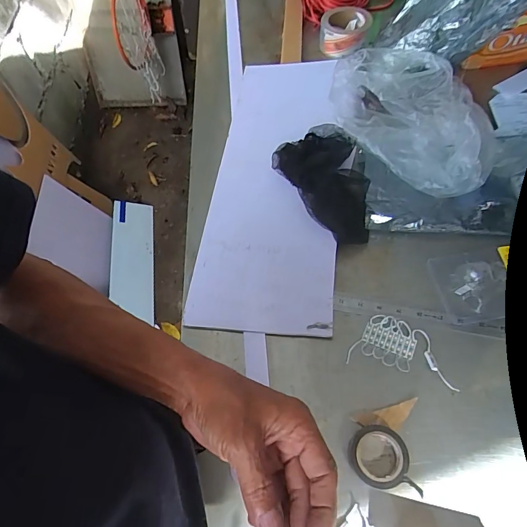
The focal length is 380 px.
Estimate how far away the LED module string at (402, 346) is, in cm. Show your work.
Opposite edges: (346, 359), (459, 390)
Real span ≈ 14.6 cm
Span in the image = √((459 - 346)² + (390 - 359)²) = 117 px
Distance = focal length × real span / span in the image = 380 × 14.6 / 117 = 47.4 cm
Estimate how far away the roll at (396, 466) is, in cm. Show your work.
Opposite edges: (356, 431), (423, 497)
Real span ≈ 10.0 cm
Span in the image = √((423 - 356)² + (497 - 431)²) = 94 px
Distance = focal length × real span / span in the image = 380 × 10.0 / 94 = 40.4 cm
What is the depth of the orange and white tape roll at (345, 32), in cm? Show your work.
Opposite edges: (320, 23), (372, 23)
Real span ≈ 10.8 cm
Span in the image = 372 - 320 = 52 px
Distance = focal length × real span / span in the image = 380 × 10.8 / 52 = 78.9 cm
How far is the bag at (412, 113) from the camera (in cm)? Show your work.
Opposite edges: (339, 59), (485, 181)
Real span ≈ 30.1 cm
Span in the image = √((485 - 339)² + (181 - 59)²) = 190 px
Distance = focal length × real span / span in the image = 380 × 30.1 / 190 = 60.2 cm
